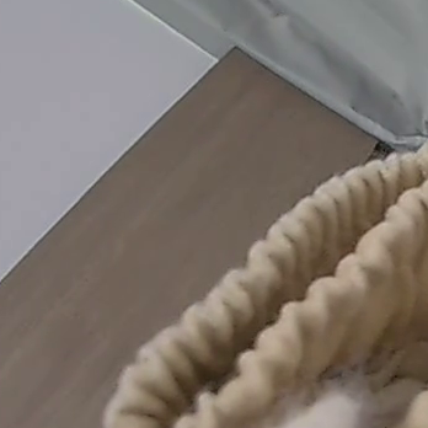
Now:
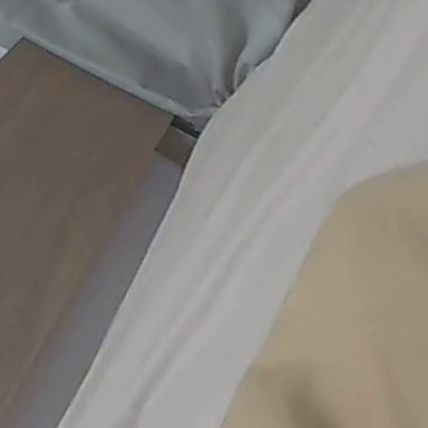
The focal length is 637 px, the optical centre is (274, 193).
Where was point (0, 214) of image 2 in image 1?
[208, 224]
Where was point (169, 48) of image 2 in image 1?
[384, 74]
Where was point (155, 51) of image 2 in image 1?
[369, 75]
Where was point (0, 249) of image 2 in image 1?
[206, 258]
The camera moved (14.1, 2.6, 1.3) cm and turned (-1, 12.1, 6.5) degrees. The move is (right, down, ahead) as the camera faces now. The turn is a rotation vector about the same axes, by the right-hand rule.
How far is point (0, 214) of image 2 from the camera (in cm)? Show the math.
Match in image 1: (208, 224)
Lens distortion: too large to triangulate
Depth ≈ 110.5 cm
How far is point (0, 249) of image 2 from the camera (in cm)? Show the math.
Match in image 1: (206, 258)
Lens distortion: too large to triangulate
Depth ≈ 107.1 cm
